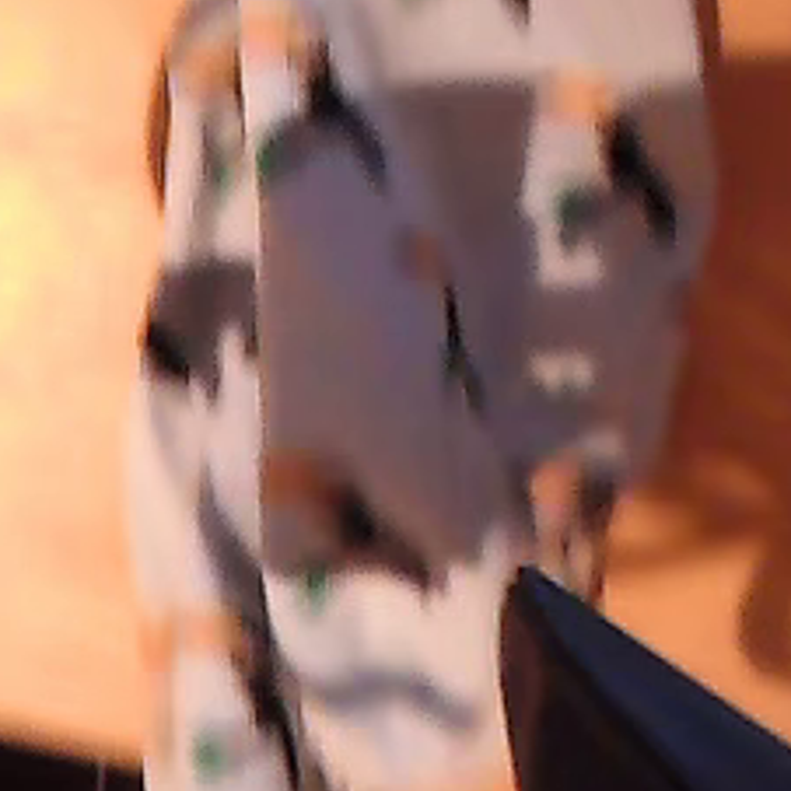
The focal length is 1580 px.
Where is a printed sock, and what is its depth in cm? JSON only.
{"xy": [414, 208], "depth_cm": 22.6}
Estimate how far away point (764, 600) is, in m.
0.271
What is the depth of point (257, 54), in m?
0.221
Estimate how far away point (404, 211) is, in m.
0.224
